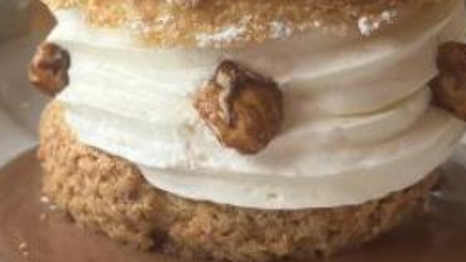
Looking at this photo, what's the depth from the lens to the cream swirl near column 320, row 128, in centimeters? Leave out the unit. 30.4
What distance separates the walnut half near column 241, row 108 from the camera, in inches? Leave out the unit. 11.6
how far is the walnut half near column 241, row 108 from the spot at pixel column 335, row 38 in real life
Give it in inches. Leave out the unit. 1.0
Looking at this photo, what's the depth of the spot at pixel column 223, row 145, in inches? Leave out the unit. 11.8
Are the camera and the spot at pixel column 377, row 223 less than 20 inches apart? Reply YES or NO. YES
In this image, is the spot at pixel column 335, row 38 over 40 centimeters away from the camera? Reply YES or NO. NO
